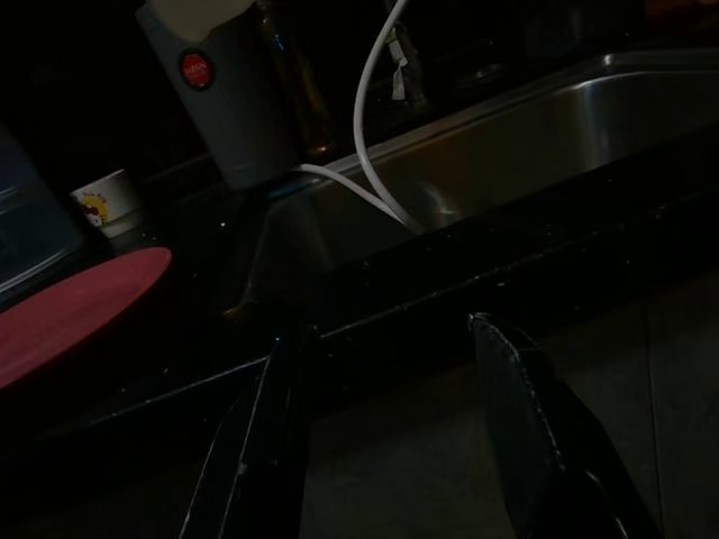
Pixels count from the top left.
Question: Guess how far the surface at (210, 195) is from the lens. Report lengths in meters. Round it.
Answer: 0.70

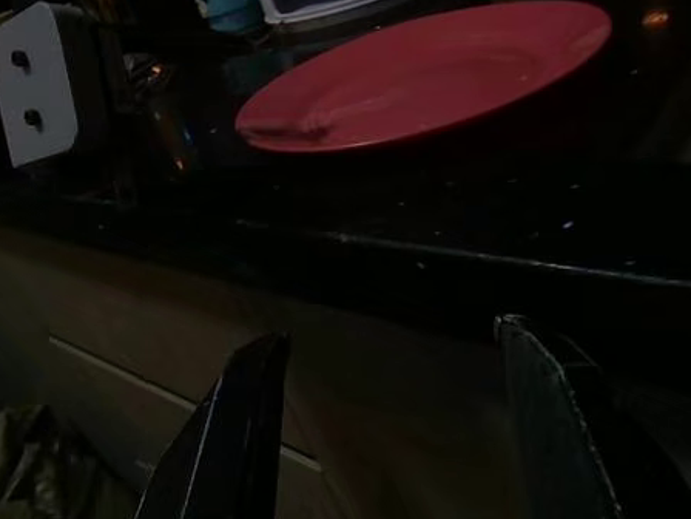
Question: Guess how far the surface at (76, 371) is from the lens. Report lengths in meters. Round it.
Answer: 0.81

